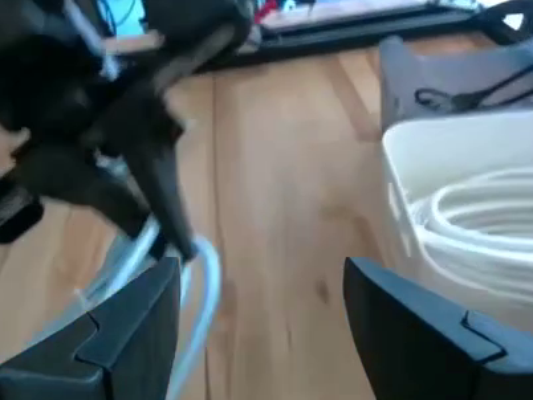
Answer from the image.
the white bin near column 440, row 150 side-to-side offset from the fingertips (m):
right 0.135
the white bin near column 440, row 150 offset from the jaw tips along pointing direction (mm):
199
